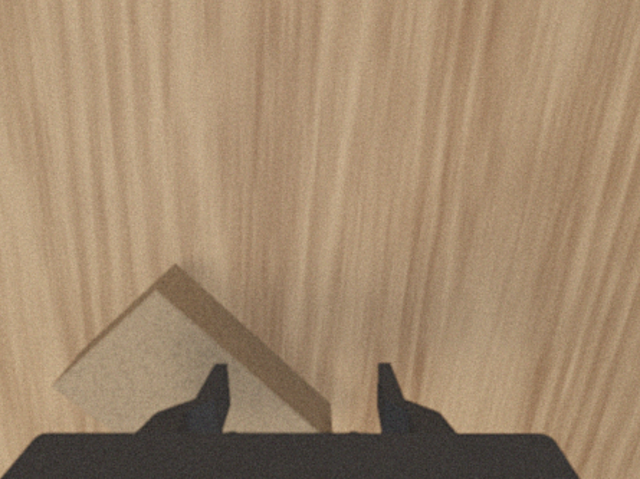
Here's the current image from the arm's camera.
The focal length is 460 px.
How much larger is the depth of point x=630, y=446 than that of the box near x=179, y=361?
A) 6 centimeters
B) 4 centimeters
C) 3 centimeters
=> A
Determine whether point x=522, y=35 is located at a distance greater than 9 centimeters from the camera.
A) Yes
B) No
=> A
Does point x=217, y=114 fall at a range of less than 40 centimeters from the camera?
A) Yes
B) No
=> A
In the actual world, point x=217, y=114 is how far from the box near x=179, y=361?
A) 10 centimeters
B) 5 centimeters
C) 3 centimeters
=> A
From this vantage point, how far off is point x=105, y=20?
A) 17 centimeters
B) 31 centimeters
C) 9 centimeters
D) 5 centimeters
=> A
